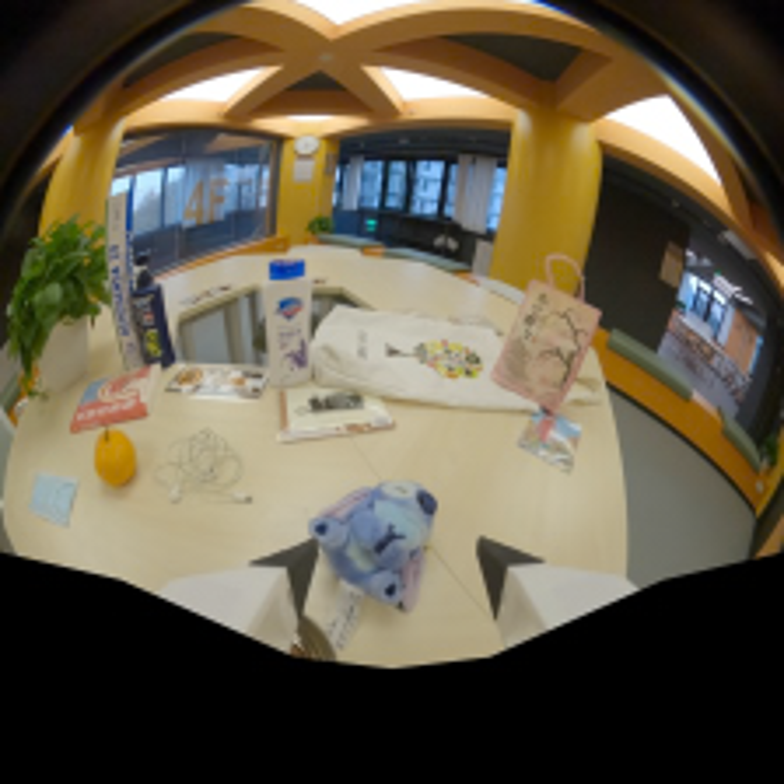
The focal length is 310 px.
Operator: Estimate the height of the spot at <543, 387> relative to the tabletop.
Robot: Its height is 3.8 centimetres.
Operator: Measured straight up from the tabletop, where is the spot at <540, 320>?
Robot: Its height is 14.4 centimetres.
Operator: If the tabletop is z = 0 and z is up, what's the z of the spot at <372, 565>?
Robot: Its height is 5.3 centimetres.
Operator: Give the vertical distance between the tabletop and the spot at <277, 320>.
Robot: It's 12.0 centimetres up.
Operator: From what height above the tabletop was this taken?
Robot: The camera is at 29.4 centimetres.
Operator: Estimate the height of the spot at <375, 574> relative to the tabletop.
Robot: It's 5.1 centimetres up.
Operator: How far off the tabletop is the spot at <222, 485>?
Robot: It's 0.0 centimetres up.
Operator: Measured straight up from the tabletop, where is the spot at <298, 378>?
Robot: It's 1.7 centimetres up.
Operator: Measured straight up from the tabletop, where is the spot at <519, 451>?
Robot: It's 0.0 centimetres up.
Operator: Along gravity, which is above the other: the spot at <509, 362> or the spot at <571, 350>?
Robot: The spot at <571, 350> is higher.
